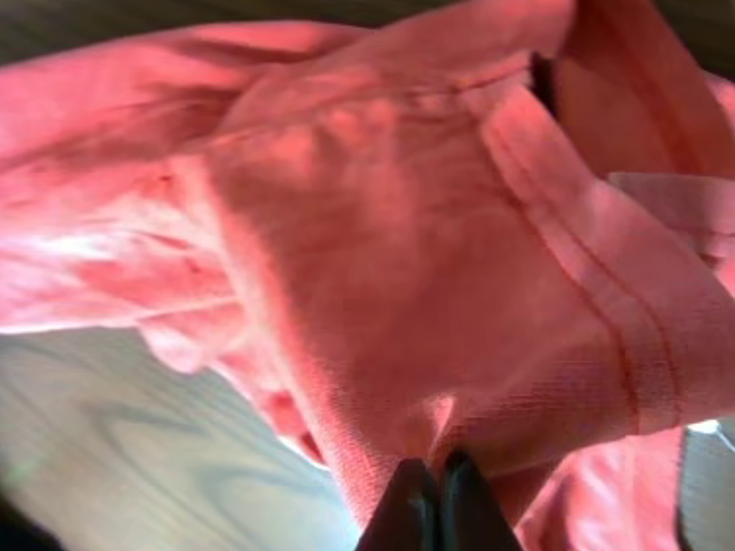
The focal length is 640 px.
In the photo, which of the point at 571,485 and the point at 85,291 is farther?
the point at 85,291

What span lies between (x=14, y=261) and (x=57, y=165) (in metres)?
0.09

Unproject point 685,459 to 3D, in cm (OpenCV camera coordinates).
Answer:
(13.1, 7.6, 25.0)

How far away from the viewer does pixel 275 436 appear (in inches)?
14.58

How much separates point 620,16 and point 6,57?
33.8 cm

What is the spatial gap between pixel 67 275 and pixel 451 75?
241 mm

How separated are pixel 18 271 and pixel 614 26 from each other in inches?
12.55

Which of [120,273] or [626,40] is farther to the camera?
[120,273]

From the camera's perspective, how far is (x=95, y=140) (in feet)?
0.94

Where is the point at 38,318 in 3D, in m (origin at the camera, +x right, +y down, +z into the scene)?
(-0.180, 0.024, 0.368)

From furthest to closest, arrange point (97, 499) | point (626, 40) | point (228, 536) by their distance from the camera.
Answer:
point (97, 499) → point (228, 536) → point (626, 40)

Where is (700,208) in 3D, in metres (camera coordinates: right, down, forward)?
(0.091, -0.018, 0.165)

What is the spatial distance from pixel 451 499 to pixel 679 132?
0.15 meters

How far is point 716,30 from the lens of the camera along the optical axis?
196 millimetres

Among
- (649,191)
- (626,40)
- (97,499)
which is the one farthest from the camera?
(97,499)

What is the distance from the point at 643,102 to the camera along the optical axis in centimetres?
18.8

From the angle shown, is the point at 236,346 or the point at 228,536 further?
the point at 228,536

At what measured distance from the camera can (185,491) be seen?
0.43 metres

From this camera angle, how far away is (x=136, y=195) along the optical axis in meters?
0.28

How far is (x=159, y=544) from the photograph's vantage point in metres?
0.47

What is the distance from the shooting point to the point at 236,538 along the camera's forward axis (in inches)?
16.66

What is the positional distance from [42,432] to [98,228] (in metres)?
0.27

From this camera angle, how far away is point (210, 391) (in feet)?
1.26
